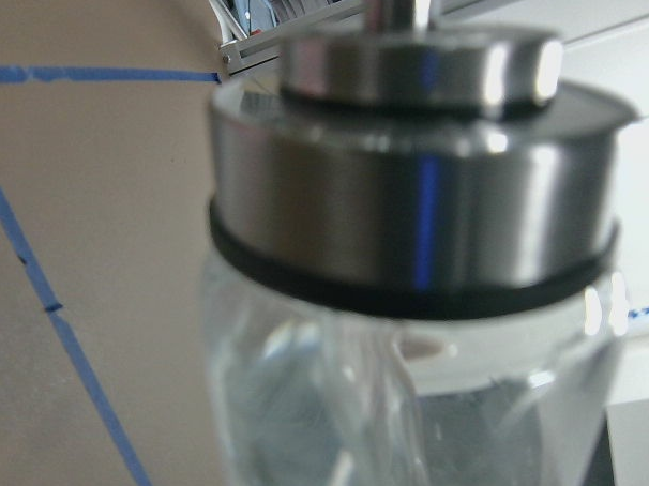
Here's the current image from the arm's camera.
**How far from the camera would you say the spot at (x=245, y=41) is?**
22.6 inches

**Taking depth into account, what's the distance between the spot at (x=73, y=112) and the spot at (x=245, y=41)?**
11.7 inches

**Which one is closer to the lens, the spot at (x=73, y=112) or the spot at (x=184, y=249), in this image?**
The spot at (x=73, y=112)

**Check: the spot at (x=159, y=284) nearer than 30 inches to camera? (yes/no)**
Yes

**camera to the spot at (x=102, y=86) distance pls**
14.3 inches

